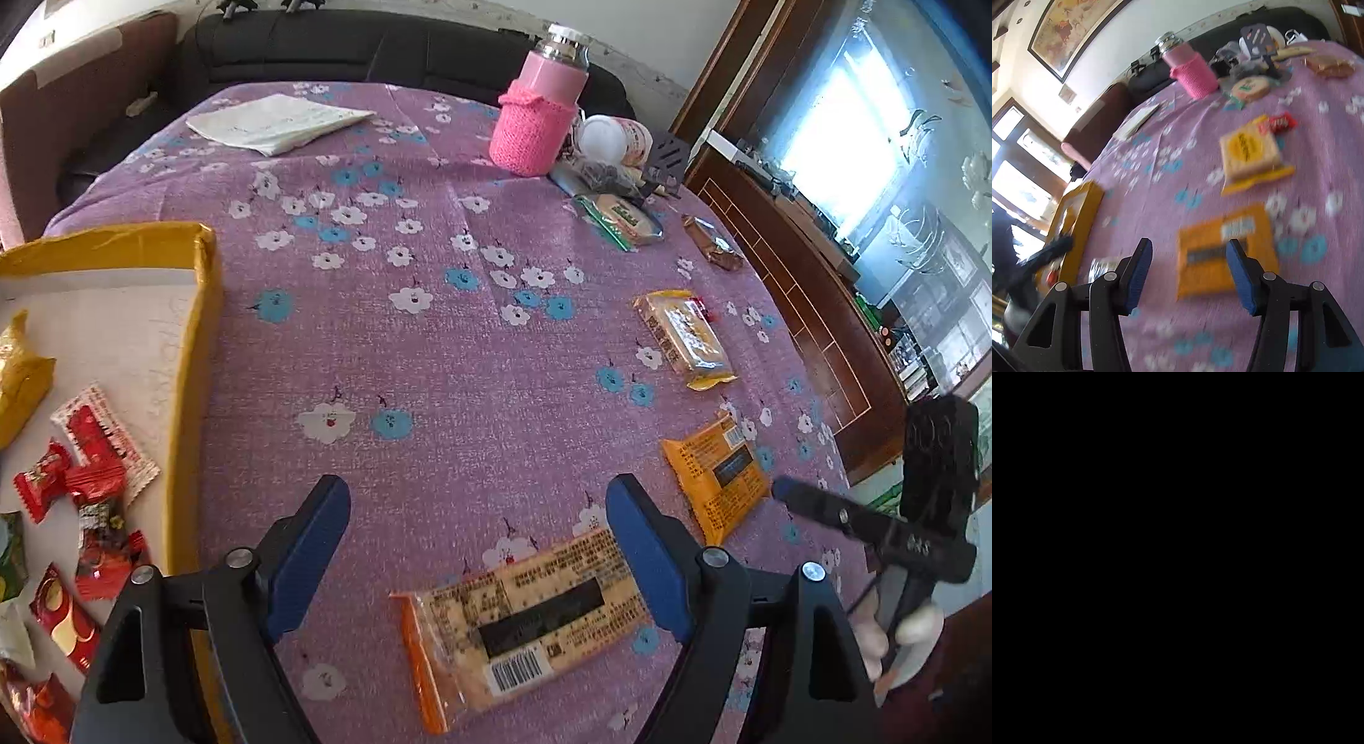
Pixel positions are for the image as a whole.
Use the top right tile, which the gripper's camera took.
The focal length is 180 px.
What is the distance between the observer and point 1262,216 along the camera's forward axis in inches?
5.41

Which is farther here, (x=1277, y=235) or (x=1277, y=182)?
(x=1277, y=182)

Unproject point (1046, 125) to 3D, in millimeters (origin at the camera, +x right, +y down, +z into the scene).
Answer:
(-2587, -1214, 2601)

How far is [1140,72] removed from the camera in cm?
144.1

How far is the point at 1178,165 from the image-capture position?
0.927ft

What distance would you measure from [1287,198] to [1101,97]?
1934 millimetres

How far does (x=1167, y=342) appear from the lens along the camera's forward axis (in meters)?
0.126

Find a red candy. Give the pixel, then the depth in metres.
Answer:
(1280, 123), 0.181 metres

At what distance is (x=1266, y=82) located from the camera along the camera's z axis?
25.1 cm

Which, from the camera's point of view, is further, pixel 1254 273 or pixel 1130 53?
pixel 1130 53

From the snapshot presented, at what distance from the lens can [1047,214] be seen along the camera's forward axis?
2559 millimetres

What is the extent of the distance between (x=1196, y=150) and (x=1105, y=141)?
58.44 inches

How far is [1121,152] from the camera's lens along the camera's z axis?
1.508ft

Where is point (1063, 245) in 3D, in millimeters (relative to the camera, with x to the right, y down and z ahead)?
(-149, 73, 182)

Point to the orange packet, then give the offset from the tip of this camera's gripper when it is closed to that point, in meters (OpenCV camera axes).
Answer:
[1205, 238], offset (0.017, 0.002, 0.026)

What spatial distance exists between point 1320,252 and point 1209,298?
10.7cm

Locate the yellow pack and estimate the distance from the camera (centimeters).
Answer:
(1249, 152), 18.4 centimeters

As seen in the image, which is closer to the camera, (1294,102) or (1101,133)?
(1294,102)

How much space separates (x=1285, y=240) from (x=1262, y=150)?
0.324 feet

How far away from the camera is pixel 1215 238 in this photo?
0.482 feet
